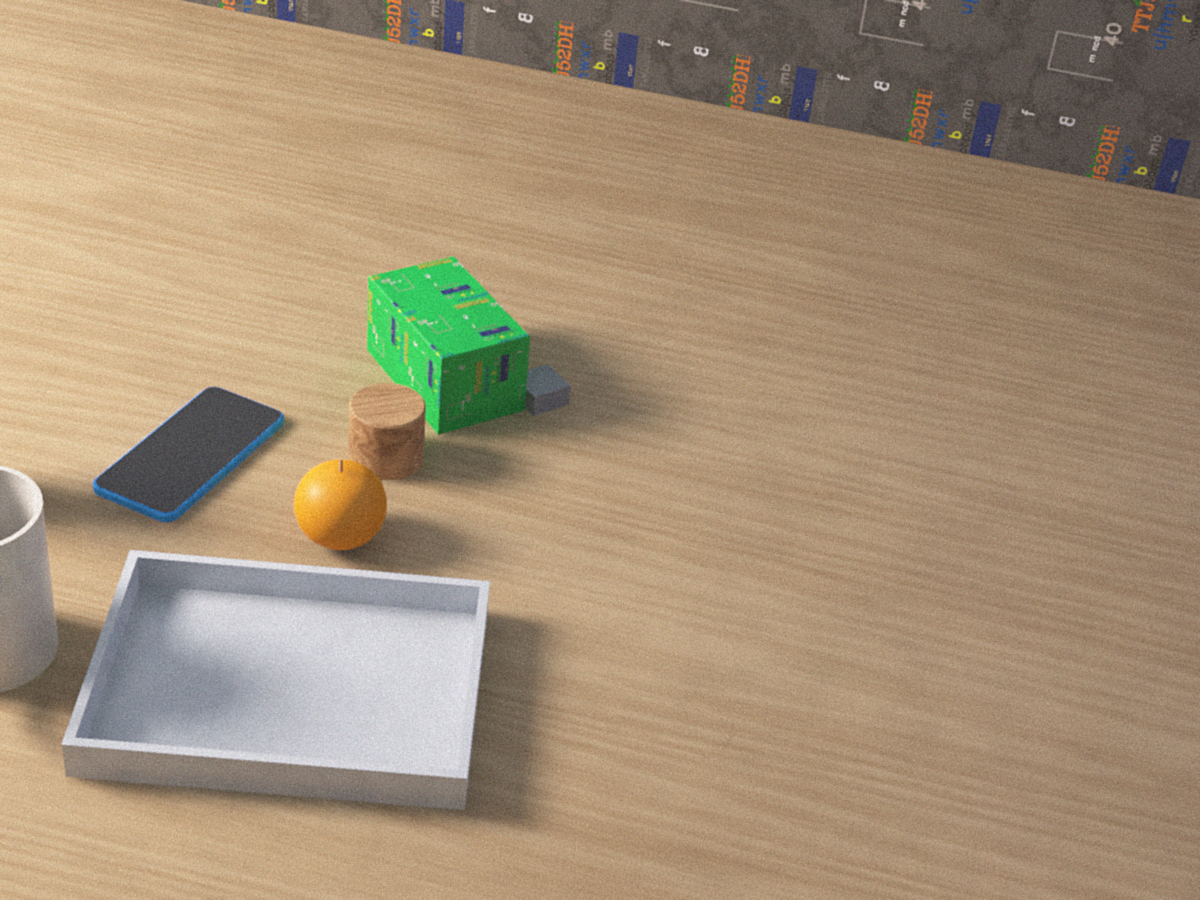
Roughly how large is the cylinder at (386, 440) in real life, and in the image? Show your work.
Physical size ≈ 6.8 cm
Edge pixels: (386, 479), (388, 383)
Size in the image = √((388 − 386)² + (479 − 383)²) = 96 px
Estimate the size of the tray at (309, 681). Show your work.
Physical size ≈ 23.0 cm
Edge pixels: (91, 662), (477, 696)
Size in the image = √((477 − 91)² + (696 − 662)²) = 387 px
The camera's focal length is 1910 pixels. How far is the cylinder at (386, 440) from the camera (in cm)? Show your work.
Distance from the camera = focal length × physical size / size in the image = 1910 × 6.8 / 96 = 135.3 cm
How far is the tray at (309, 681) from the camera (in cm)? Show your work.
Distance from the camera = focal length × physical size / size in the image = 1910 × 23.0 / 387 = 113.5 cm
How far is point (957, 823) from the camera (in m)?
1.13
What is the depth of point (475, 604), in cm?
122.5
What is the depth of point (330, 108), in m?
1.76
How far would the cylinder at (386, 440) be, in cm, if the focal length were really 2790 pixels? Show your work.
Distance from the camera = focal length × physical size / size in the image = 2790 × 6.8 / 96 = 197.6 cm
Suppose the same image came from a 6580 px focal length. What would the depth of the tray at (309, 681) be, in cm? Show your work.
Distance from the camera = focal length × physical size / size in the image = 6580 × 23.0 / 387 = 391.1 cm
